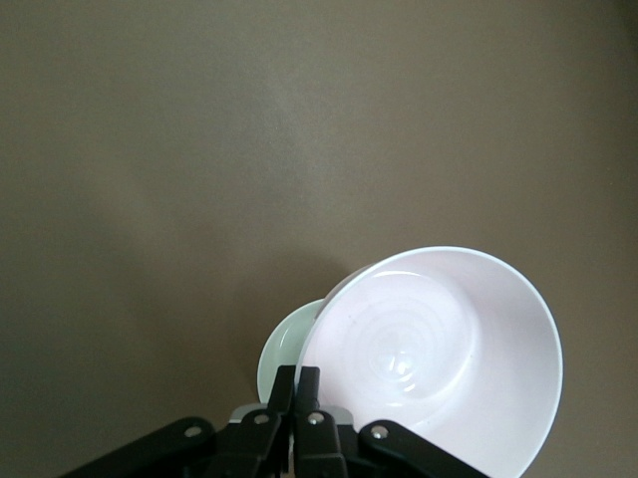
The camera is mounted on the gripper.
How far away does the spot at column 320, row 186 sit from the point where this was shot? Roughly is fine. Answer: Somewhere near 32 centimetres.
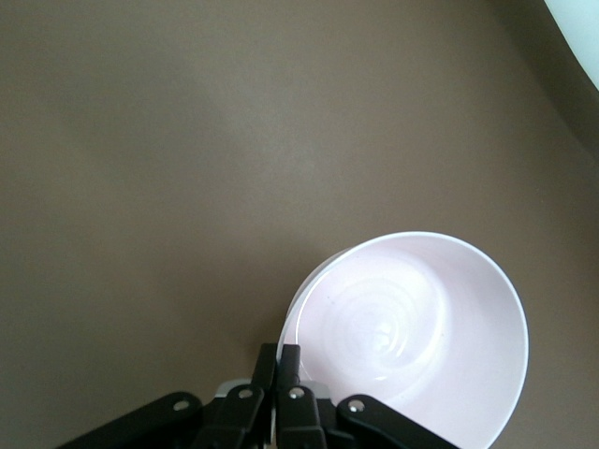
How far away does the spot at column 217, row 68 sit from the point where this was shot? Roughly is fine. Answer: Somewhere near 36 centimetres.
